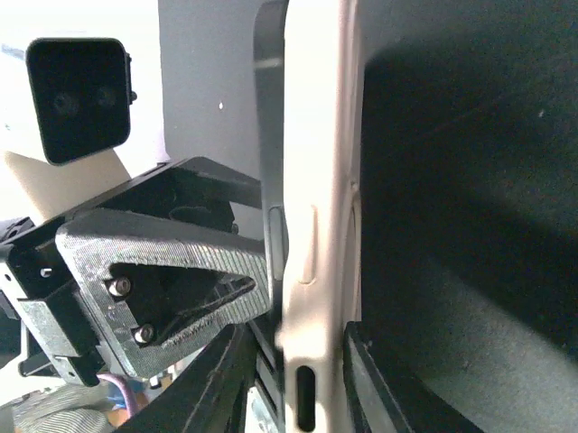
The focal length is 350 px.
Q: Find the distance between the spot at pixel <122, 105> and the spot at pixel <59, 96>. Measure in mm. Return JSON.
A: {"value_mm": 29}
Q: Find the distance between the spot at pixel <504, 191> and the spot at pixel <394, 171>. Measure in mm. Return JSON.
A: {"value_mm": 40}
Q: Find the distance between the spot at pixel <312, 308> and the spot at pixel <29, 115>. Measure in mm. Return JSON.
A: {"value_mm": 110}
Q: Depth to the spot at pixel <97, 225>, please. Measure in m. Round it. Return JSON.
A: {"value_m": 0.12}
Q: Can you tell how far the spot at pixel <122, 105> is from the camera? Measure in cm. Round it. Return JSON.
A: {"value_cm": 15}
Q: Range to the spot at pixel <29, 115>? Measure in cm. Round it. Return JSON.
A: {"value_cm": 11}
